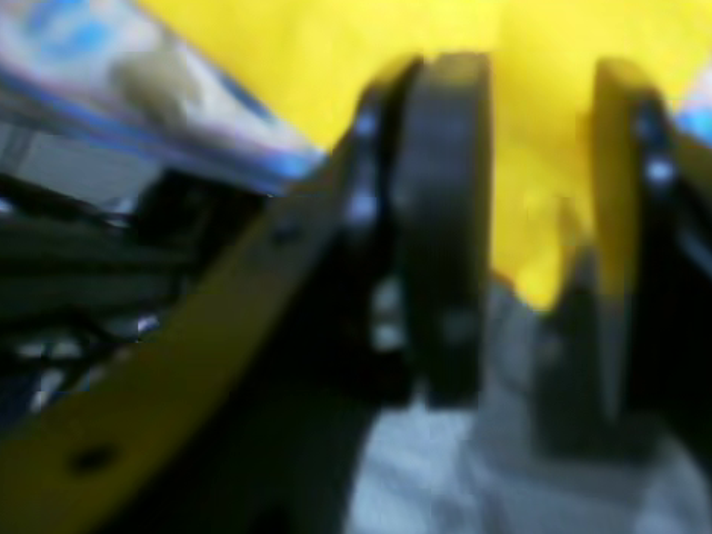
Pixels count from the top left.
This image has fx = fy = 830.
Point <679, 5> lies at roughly 15.7 cm from the camera.
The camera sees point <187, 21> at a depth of 15.4 cm.
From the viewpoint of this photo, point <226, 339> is 7.5 cm away.
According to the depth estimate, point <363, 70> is 15.4 cm from the camera.
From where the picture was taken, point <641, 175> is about 8.8 cm away.
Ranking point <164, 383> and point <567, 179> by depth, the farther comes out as point <567, 179>.
